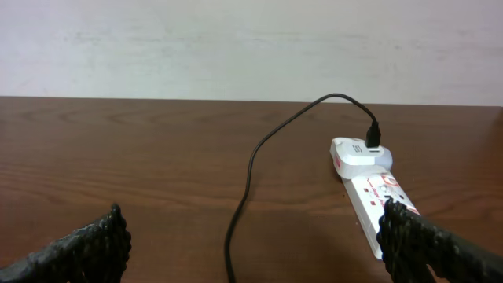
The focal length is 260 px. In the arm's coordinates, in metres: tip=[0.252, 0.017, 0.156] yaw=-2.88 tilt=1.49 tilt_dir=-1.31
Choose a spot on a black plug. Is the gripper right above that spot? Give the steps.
Black plug: pixel (372, 141)
Spot straight below the gripper: below the picture
Error right in the picture ≈ 0.160 m
Error up in the picture ≈ 0.227 m
Picture right, in the arm's axes = (cos(yaw), sin(yaw)) = (cos(-2.88), sin(-2.88)) = (-0.966, -0.259)
Picture up, in the arm's axes = (-sin(yaw), cos(yaw)) = (0.259, -0.966)
Move = error right · picture right + error up · picture up = 0.160 · (-0.966, -0.259) + 0.227 · (0.259, -0.966) = (-0.096, -0.261) m
New position = tip + move = (0.252, 0.017) + (-0.096, -0.261) = (0.156, -0.244) m
Length of the move = √((-0.096)² + (-0.261)²) = 0.278 m
Lined up (within 0.02 m)? 0.278 ≥ 0.02, so no
